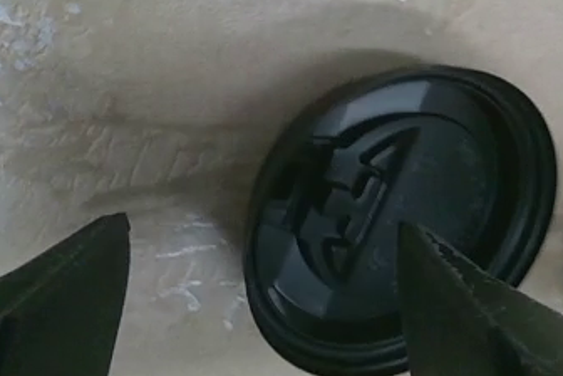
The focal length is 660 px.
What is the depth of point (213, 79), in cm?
16.5
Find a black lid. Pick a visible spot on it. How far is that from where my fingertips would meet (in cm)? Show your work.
Where the fingertips would meet: at (261, 231), depth ≈ 14.8 cm
Black lid: at (444, 150), depth ≈ 18.2 cm
Ahead = object depth - fingertip depth = 18.2 - 14.8 = 3.4 cm
Right of the fingertips ≈ 4.9 cm
Down from the fingertips ≈ -1.7 cm
Distance = √(ahead² + right² + down²) = √(3.4² + 4.9² + (-1.7)²) = 6.2 cm
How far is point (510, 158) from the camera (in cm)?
18.7
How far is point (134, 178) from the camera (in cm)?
16.7
